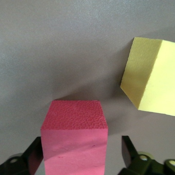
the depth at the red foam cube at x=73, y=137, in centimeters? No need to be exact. About 13 cm.
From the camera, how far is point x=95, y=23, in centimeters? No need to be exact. Roughly 15 cm.
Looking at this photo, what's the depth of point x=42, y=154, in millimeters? Its depth is about 147 mm.
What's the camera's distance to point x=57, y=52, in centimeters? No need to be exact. Estimated at 16 cm.
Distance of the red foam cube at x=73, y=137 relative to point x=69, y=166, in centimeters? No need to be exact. Roughly 4 cm.
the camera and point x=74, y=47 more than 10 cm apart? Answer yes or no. yes
